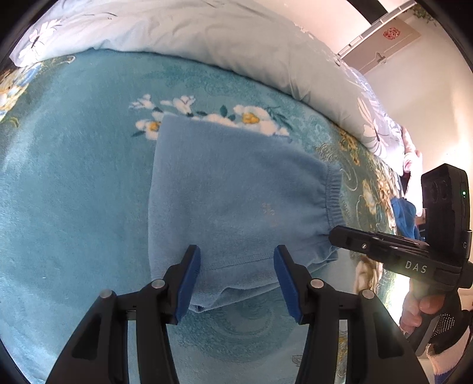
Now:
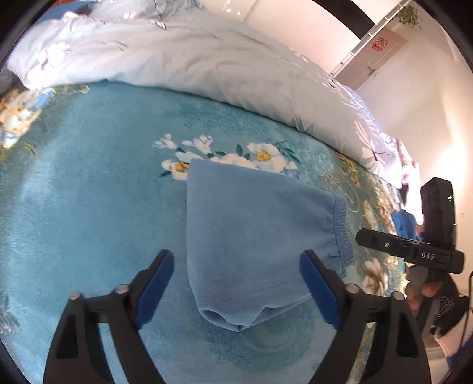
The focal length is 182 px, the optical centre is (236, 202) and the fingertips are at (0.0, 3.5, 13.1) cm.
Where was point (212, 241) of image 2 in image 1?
[172, 205]
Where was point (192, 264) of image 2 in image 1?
[150, 231]
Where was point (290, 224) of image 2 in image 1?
[272, 192]
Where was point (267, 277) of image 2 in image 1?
[235, 252]
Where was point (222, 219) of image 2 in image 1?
[187, 180]
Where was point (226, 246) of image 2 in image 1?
[189, 212]
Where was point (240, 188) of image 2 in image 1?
[214, 147]
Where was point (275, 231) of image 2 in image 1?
[253, 199]
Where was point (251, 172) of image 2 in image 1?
[231, 131]
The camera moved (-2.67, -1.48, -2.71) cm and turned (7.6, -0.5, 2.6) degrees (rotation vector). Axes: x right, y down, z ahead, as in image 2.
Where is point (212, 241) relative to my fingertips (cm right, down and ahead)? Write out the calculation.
Match in image 1: (172, 205)
Lens distortion: small
With the camera's turn undone = (172, 205) rotated by (-7.6, 0.5, -2.6) degrees = (174, 232)
Shift in x = 174 − 212 = -38 px
Pixels from centre = 174 − 236 = -62 px
Depth = (focal length × move right − pixels from centre × move ahead) ÷ shift = (182 × (-2.67) − (-62) × (-2.71)) ÷ (-38) = (-485.94 − 168.02) ÷ (-38) = -653.96 ÷ (-38) = 17.2 cm
Right of the camera = (x − centre x) × depth ÷ focal length = (212 − 236) × 17.2 ÷ 182 = -2.3 cm
Down from the camera = (y − centre y) × depth ÷ focal length = (241 − 202) × 17.2 ÷ 182 = 3.7 cm
Offset = (right, down, depth) − fingertips = (-2.3, 3.7, 17.2) − (0.0, 3.5, 13.1) = (-2.3, 0.2, 4.1) cm
Between the fingers? no
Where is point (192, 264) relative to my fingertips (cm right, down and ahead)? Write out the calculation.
Match in image 1: (150, 231)
Lens distortion: too large to triangulate
Depth by eye ≈ 15.7 cm
Right of the camera ≈ -4.1 cm
Down from the camera ≈ 5.7 cm
Offset = (right, down, depth) − fingertips = (-4.1, 5.7, 15.7) − (0.0, 3.5, 13.1) = (-4.1, 2.2, 2.6) cm
Between the fingers? no
